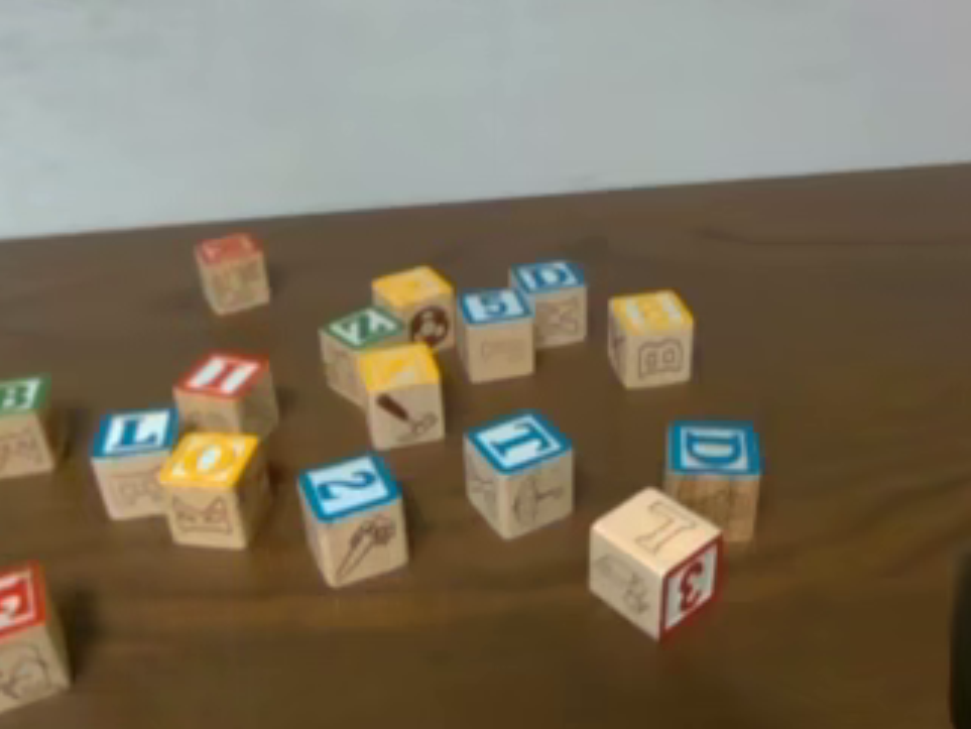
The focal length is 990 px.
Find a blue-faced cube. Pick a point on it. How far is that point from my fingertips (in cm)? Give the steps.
Where the fingertips would meet: pixel (451, 704), depth ≈ 9.5 cm
Blue-faced cube: pixel (518, 473), depth ≈ 34.1 cm
Ahead = object depth - fingertip depth = 34.1 - 9.5 = 24.6 cm
Right of the fingertips ≈ 2.3 cm
Down from the fingertips ≈ 1.0 cm
Total distance = sqrt(ahead^2 + right^2 + down^2) = sqrt(24.6^2 + 2.3^2 + 1.0^2) = 24.7 cm
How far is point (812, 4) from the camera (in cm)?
57.4
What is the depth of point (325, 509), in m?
0.326
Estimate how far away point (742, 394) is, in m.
0.422
